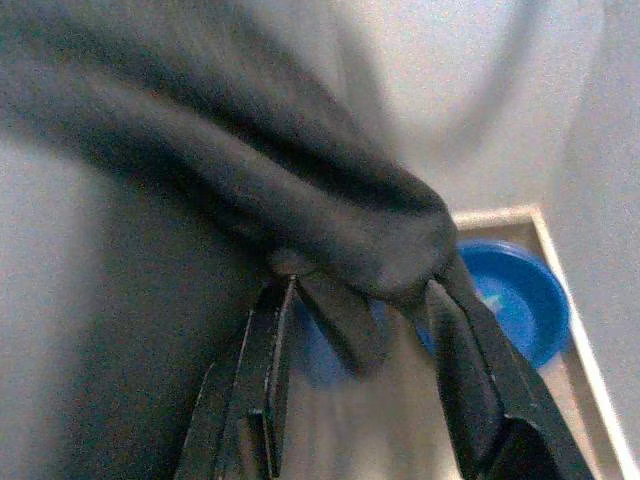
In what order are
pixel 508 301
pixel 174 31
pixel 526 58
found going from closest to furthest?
pixel 174 31 → pixel 526 58 → pixel 508 301

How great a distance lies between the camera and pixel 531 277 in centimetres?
70.6

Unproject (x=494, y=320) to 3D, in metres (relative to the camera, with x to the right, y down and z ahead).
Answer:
(0.037, 0.019, 0.086)

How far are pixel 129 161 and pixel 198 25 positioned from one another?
27mm

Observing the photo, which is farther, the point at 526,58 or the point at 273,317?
the point at 526,58

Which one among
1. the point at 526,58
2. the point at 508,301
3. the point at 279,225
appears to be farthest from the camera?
the point at 508,301

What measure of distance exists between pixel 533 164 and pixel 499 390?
67.4 cm

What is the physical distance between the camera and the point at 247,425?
0.068 m

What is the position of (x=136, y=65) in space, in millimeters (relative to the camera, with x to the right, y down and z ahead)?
(-32, -29, 69)

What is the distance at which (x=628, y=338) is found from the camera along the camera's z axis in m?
0.524

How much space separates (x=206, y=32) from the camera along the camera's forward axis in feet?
0.233

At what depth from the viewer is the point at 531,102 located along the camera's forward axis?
53.5 centimetres

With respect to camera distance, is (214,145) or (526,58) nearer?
(214,145)

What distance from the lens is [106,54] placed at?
0.067 m

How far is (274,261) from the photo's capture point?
113 millimetres

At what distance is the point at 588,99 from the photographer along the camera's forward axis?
20.17 inches

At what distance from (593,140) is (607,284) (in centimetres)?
19.9

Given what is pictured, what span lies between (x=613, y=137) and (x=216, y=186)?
0.566 metres

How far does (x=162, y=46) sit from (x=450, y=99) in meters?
0.551

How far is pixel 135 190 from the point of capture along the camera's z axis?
7.1 cm

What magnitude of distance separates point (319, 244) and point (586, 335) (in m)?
0.719

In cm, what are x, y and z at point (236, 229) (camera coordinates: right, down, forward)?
(-2.0, -0.1, 9.6)

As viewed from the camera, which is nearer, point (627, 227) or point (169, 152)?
point (169, 152)
